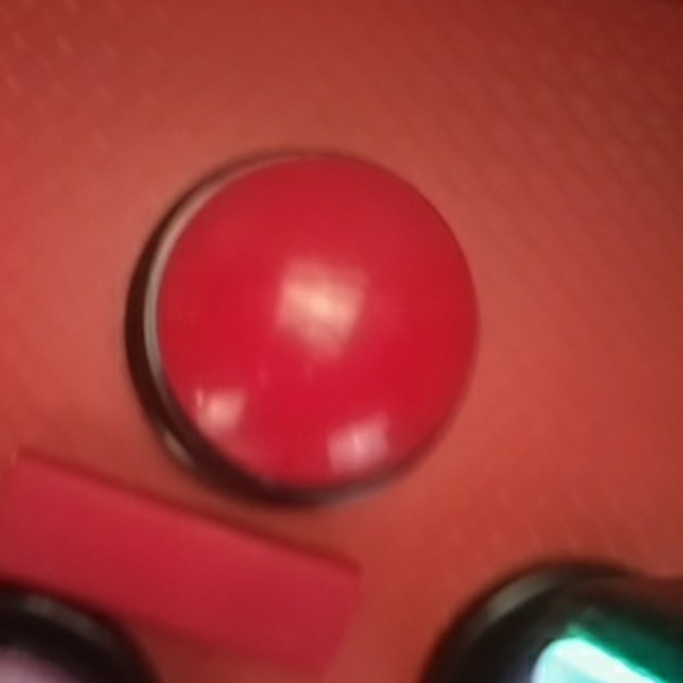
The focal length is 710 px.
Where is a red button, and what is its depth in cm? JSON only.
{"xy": [306, 318], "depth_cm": 14.9}
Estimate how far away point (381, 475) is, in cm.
16.2
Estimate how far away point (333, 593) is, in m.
0.177
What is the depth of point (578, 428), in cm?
19.8
